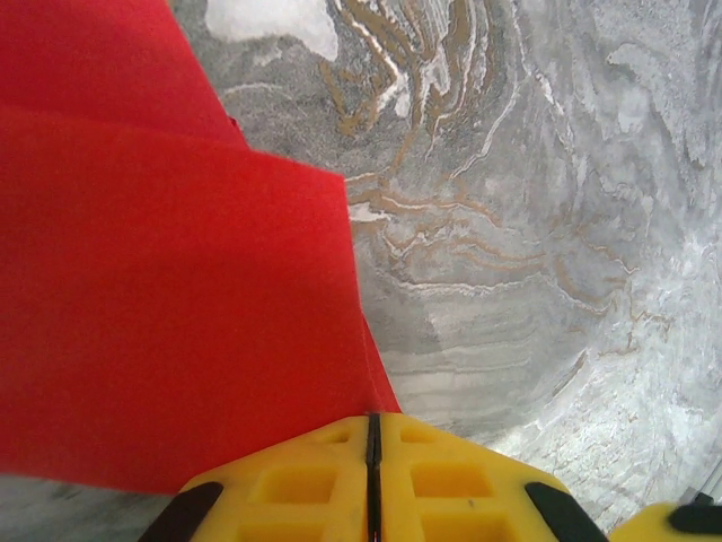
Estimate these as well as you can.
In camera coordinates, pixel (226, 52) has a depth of 0.061m.
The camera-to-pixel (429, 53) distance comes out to 0.085m.
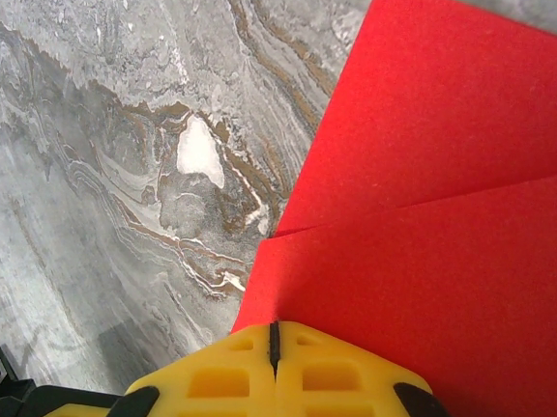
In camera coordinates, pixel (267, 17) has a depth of 0.078m.
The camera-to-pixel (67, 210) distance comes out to 0.185m.
